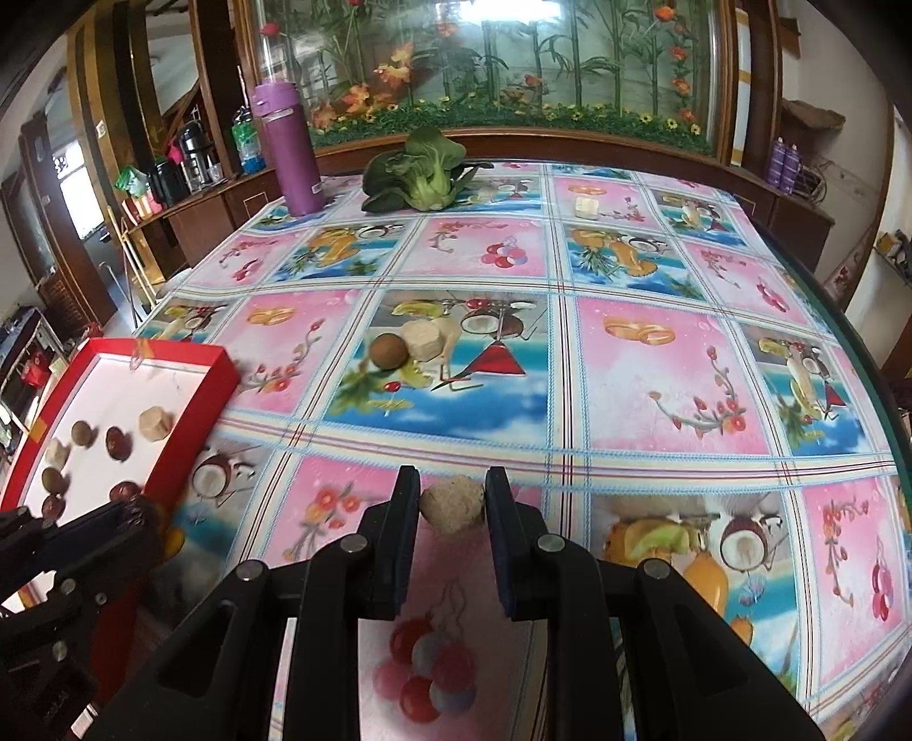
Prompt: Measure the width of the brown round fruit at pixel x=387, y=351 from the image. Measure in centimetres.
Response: 2.2 centimetres

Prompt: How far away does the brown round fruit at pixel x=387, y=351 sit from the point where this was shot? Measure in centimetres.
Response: 20.0 centimetres

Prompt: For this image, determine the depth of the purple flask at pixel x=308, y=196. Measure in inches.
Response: 17.0 inches

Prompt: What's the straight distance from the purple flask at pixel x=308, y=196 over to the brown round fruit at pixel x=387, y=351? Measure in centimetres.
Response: 38.7 centimetres

